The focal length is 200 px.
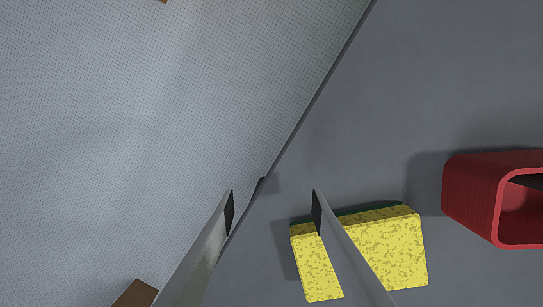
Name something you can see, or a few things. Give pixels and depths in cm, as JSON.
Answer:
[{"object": "sponge", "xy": [377, 242], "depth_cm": 16.8}, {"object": "tray", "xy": [483, 193], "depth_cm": 14.2}, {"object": "cap", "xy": [529, 180], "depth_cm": 15.4}]

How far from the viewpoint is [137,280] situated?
1.381 meters

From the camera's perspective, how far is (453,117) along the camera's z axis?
169 millimetres

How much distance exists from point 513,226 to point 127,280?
194.5 cm

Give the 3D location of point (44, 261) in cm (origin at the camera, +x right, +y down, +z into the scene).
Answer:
(-165.0, 78.4, 142.3)

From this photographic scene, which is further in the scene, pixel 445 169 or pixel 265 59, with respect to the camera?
pixel 265 59

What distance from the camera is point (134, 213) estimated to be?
1.291 metres

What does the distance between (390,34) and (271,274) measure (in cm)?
25.4

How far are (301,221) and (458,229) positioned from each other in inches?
5.90

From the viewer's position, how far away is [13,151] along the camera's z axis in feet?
4.146

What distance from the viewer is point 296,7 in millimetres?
988

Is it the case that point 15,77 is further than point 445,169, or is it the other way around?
point 15,77

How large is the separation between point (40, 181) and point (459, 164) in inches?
80.05

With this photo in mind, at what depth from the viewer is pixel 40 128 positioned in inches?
47.97

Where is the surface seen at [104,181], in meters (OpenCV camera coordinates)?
(-1.074, 0.183, 1.260)

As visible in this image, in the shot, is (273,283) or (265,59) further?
(265,59)

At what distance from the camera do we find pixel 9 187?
4.325 ft

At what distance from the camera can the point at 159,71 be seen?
1.099 metres
